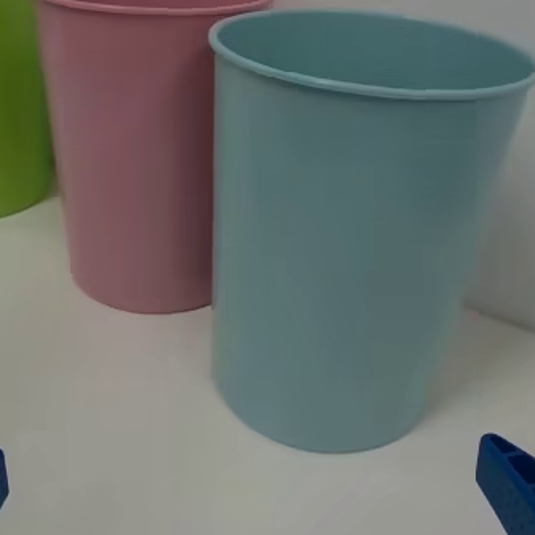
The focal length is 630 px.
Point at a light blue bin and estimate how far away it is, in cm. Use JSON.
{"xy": [353, 193], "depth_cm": 28.3}
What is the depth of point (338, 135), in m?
0.268
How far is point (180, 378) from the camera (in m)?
0.427
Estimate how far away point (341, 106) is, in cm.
26.0
